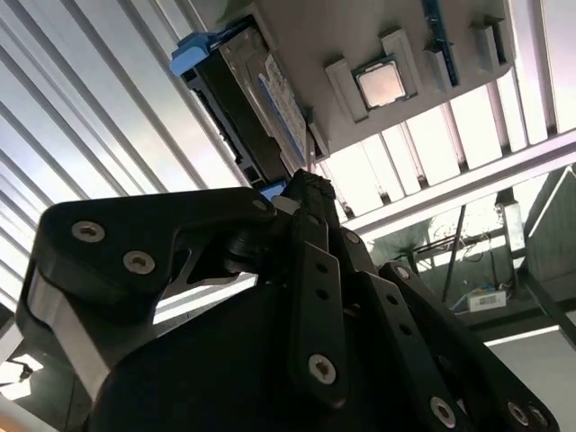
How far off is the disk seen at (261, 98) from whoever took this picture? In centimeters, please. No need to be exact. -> 18 centimeters
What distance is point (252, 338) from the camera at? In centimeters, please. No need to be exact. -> 7 centimeters
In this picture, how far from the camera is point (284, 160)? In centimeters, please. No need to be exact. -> 18 centimeters
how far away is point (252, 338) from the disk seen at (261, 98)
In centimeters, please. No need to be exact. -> 14 centimeters
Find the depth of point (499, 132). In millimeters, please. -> 329 millimeters
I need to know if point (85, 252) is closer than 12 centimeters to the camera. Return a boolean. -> True
